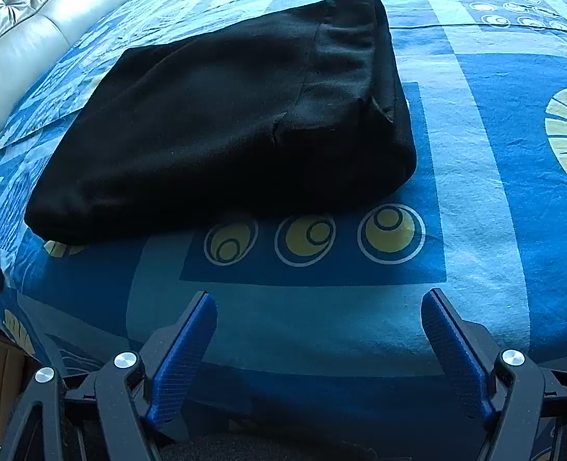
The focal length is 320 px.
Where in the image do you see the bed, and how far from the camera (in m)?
(549, 279), 0.111 m

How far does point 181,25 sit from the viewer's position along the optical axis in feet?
1.600

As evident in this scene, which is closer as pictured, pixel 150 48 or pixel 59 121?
pixel 150 48

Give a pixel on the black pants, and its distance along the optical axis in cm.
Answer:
(233, 124), 17.2 cm

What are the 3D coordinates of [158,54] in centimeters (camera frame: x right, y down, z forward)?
(-12.9, -16.9, 26.3)

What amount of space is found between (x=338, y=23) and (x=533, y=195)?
0.170 metres

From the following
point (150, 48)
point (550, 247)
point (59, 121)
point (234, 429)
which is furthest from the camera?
point (59, 121)

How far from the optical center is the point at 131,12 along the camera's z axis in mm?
842

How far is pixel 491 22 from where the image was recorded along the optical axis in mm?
235

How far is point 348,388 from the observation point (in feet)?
0.419

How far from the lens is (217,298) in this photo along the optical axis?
16.6 cm

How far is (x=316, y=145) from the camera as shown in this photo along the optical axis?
14.3 centimetres

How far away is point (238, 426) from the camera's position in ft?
0.469

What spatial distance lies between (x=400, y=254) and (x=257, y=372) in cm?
9.0

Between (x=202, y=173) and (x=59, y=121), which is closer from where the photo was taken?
(x=202, y=173)

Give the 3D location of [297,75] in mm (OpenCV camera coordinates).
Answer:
(7, -93, 176)

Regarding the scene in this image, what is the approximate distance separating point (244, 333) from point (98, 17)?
4.924ft

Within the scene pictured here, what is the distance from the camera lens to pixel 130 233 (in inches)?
7.95

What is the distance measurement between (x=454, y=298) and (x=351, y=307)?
4.8 cm
